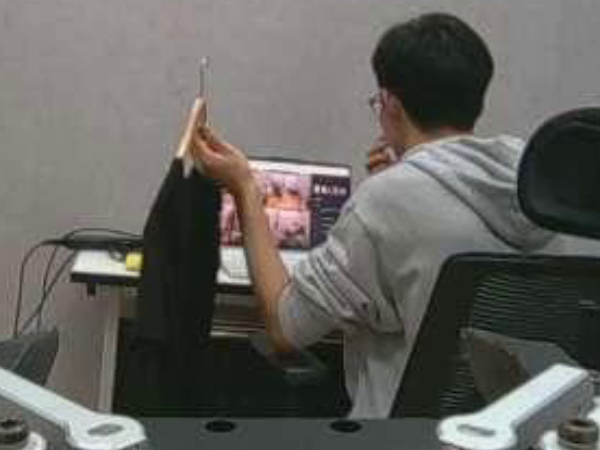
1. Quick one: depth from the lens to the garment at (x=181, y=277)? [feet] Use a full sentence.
The depth of the garment at (x=181, y=277) is 4.4 ft.
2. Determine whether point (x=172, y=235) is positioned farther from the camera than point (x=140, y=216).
nope
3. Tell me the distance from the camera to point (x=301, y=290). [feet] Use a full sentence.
The distance between the camera and point (x=301, y=290) comes out to 4.4 ft.
